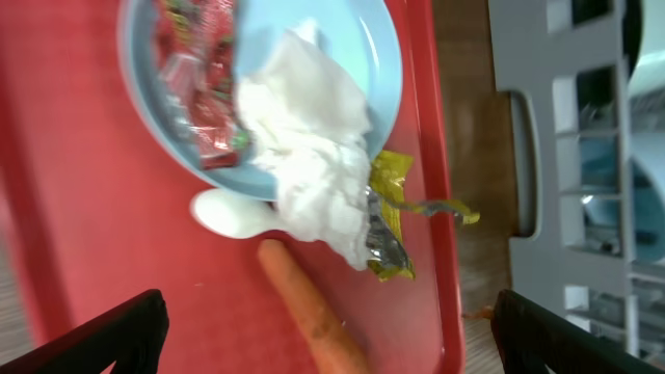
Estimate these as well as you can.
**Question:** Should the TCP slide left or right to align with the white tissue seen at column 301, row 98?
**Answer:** left

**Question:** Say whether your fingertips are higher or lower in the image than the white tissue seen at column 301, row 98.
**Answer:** lower

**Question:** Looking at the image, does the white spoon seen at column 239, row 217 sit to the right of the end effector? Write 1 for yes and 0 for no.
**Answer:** 0

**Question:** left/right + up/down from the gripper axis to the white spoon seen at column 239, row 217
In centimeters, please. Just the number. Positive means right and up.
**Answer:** (-6.2, -4.5)

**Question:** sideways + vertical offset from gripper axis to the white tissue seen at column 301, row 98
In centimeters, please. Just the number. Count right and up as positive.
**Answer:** (-1.8, 3.2)

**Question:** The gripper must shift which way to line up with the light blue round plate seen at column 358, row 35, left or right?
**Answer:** right

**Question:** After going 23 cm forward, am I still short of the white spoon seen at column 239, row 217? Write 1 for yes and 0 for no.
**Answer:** 0

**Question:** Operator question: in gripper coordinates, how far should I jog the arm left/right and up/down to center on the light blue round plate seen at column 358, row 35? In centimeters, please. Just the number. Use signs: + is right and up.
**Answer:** (2.0, 6.4)

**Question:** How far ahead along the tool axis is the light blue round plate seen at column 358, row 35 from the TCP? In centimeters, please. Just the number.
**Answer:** 21.4

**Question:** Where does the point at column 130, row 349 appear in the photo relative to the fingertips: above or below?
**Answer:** below

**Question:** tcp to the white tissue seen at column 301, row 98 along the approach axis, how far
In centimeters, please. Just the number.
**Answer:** 13.0

